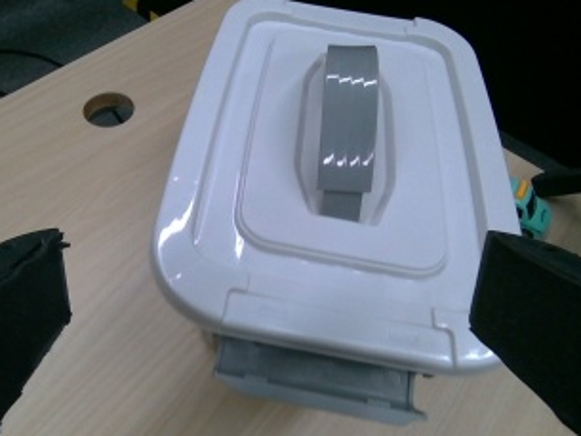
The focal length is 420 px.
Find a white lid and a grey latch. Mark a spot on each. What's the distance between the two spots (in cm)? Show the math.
White lid: at (284, 275), depth ≈ 17.8 cm
Grey latch: at (351, 61), depth ≈ 19.4 cm
Offset in the image plane ≈ 10.4 cm
Depth offset = 19.4 - 17.8 = 1.6 cm
Total distance = sqrt(offset in the image plane^2 + depth offset^2) = sqrt(10.4^2 + 1.6^2) = 10.5 cm
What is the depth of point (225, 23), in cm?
26.5
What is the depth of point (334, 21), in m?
0.28
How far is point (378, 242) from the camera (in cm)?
18.9
